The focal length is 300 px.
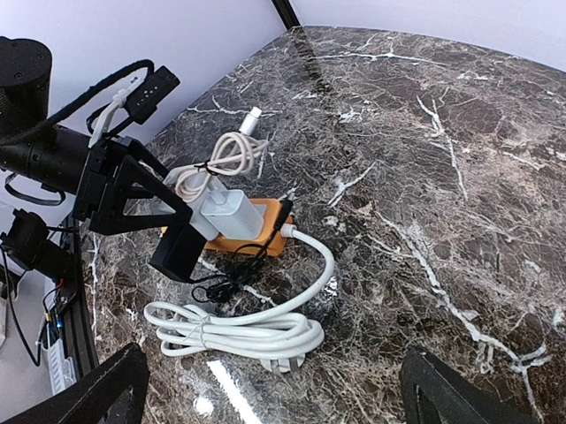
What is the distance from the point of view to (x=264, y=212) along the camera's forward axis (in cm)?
28.7

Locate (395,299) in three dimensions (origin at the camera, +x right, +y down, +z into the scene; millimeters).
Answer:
(96, 68, 221)

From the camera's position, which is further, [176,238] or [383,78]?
[383,78]

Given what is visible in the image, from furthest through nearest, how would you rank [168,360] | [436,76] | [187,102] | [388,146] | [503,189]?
[187,102], [436,76], [388,146], [168,360], [503,189]

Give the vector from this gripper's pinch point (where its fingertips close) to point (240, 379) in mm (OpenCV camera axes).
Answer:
(-30, 93, 142)

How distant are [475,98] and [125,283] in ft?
1.687

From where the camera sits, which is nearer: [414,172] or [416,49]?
[414,172]

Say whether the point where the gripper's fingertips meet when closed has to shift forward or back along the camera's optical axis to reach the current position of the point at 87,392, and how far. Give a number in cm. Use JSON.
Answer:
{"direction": "back", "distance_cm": 3.5}

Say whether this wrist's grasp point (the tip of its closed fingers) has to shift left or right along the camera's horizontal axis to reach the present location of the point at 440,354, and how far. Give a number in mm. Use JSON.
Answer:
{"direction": "right", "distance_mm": 119}

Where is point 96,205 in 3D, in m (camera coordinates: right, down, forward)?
(-0.143, -0.006, 0.216)

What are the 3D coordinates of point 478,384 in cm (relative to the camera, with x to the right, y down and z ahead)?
(14.1, 11.9, 15.4)

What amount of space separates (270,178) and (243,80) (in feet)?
1.046

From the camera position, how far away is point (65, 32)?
0.444 m

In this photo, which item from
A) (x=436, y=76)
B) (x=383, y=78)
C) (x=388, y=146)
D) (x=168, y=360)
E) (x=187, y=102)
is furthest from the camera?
(x=187, y=102)

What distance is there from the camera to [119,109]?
1.893ft

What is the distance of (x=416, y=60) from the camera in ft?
1.250

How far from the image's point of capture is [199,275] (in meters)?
0.328

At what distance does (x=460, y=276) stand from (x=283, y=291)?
0.507ft

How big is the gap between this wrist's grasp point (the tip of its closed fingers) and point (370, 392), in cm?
14.0

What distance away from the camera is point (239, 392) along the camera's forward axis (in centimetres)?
22.9

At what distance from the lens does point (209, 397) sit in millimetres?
236

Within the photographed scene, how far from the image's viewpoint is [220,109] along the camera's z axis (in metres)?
0.547

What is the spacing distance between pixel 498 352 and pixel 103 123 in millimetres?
353

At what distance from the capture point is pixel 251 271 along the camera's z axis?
0.296 metres

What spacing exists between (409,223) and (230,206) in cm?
15.7

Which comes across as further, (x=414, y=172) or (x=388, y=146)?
(x=388, y=146)

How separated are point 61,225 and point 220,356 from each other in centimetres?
61.7
